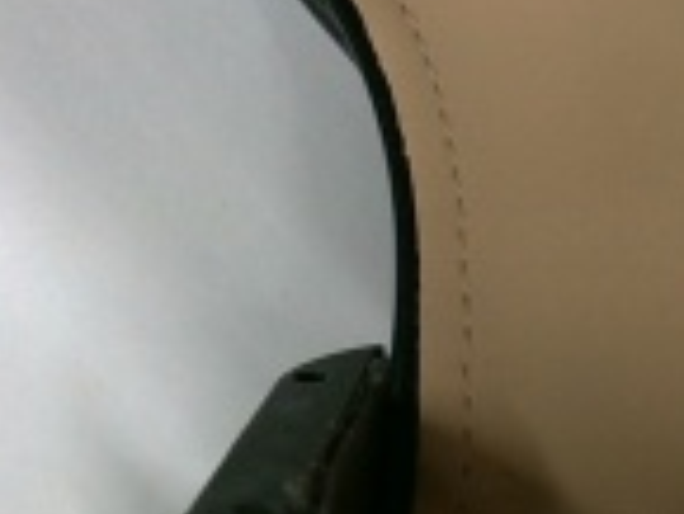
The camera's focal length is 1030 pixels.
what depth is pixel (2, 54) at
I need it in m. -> It's about 0.134m away.
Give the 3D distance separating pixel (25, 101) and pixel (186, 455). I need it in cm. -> ~4.8cm
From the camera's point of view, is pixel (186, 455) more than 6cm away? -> Yes
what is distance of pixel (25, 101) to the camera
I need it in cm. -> Roughly 13.4cm.
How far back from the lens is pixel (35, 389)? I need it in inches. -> I'd estimate 5.6in.
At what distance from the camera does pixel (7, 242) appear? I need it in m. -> Somewhere near 0.139m.
